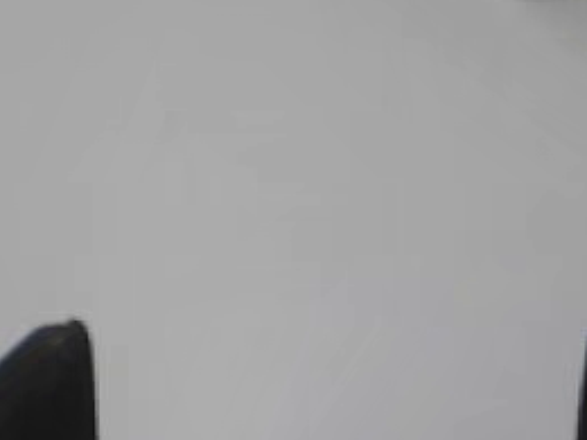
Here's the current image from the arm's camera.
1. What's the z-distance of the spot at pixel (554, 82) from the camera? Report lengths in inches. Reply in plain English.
Relative to the camera, the spot at pixel (554, 82) sits at a depth of 17.3 in.
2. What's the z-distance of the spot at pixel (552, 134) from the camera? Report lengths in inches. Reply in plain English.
Relative to the camera, the spot at pixel (552, 134) sits at a depth of 16.8 in.
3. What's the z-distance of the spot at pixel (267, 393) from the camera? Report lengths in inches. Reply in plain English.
Relative to the camera, the spot at pixel (267, 393) sits at a depth of 14.9 in.
